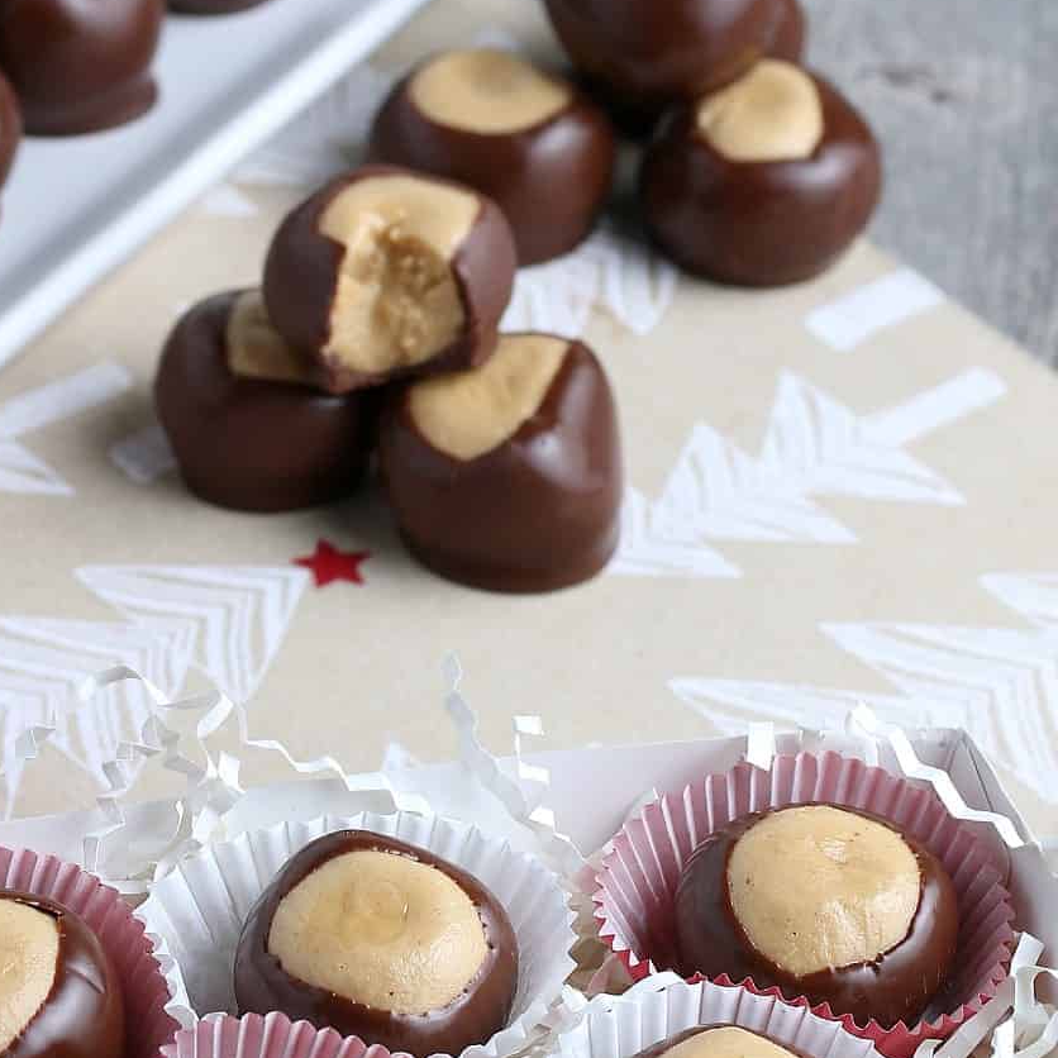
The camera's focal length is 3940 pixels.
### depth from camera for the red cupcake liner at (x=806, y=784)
It's roughly 44.7 centimetres from the lens.

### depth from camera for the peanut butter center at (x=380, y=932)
It's roughly 41.4 centimetres from the lens.

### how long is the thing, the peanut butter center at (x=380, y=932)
I'd guess 2.3 centimetres.

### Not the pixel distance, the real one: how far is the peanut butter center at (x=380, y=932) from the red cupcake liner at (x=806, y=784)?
6.1 centimetres or so.

